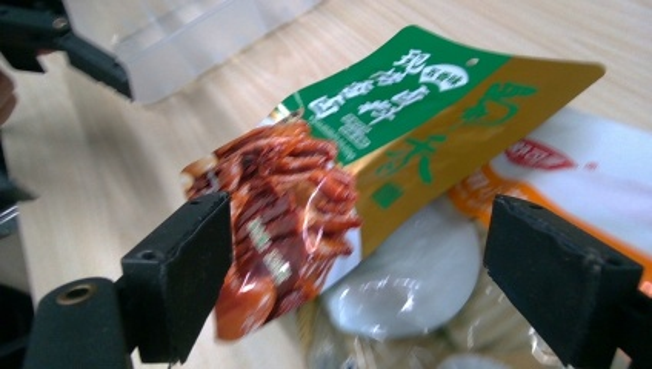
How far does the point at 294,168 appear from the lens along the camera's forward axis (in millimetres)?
208

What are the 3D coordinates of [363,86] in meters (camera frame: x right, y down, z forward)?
(0.028, -0.073, 0.249)

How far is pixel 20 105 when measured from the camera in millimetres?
340

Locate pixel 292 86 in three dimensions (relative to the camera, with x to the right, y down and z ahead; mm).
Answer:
(-28, -82, 282)

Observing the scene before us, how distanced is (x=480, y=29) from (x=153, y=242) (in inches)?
11.72

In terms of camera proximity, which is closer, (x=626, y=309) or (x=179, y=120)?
(x=626, y=309)

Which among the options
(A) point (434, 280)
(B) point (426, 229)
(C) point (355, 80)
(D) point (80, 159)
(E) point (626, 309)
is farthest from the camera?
(D) point (80, 159)

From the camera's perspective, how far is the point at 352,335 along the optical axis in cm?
13.9

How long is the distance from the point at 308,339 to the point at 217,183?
0.124 metres

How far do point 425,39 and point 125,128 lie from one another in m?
0.268

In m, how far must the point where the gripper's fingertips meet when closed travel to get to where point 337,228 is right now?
0.058

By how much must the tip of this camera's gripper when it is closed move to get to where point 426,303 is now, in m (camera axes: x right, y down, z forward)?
(0.033, 0.043, 0.027)

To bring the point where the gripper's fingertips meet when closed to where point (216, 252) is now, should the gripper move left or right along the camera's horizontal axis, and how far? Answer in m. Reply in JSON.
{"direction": "left", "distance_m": 0.037}

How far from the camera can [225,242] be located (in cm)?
9.0

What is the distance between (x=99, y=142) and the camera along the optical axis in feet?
0.961

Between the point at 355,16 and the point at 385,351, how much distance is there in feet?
0.939

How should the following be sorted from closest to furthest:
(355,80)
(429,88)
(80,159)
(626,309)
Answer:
1. (626,309)
2. (429,88)
3. (355,80)
4. (80,159)

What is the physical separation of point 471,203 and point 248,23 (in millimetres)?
239

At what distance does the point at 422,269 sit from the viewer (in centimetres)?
14.9

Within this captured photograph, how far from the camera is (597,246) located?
0.066 metres

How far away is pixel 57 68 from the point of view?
360mm

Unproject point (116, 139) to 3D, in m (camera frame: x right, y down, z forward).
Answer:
(-0.183, -0.040, 0.291)

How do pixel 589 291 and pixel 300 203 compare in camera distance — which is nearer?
pixel 589 291

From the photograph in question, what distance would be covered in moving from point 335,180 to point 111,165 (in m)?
0.205

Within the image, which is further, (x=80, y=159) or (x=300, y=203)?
(x=80, y=159)

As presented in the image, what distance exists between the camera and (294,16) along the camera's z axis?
1.049 ft

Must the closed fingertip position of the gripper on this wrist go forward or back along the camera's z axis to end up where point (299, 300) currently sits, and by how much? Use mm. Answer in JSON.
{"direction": "forward", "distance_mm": 36}
